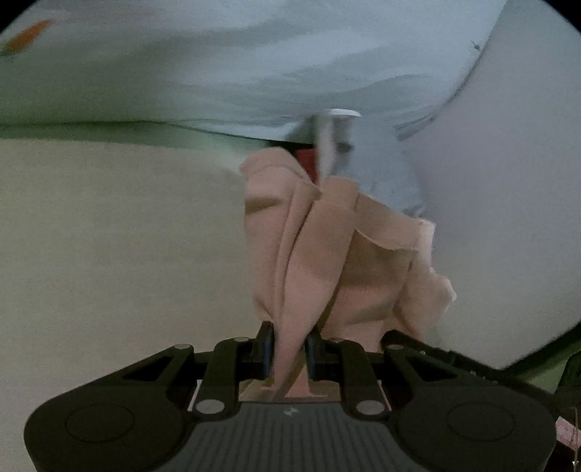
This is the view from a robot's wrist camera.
Measured in 3D, the distance from the pale blue-green patterned sheet near (218,65) to the spot at pixel (259,437) is 38 cm.
Looking through the camera, the spot at pixel (378,157) is about 46 cm away.
From the viewpoint of this photo, the pale blue-green patterned sheet near (218,65) is 27 cm away.
As the crow flies, the spot at pixel (102,180) to the spot at pixel (378,157) is 45 cm.
distance from the spot at pixel (453,155) to the spot at pixel (394,130) is roughly 15 cm
When the spot at pixel (103,302) and the spot at pixel (102,180) are compared by distance to the camera, the closer is the spot at pixel (103,302).
Out of the spot at pixel (259,437) and the spot at pixel (453,155), the one further from the camera is the spot at pixel (453,155).
Comparing the spot at pixel (391,51) and the spot at pixel (394,130), the more distant object is the spot at pixel (394,130).
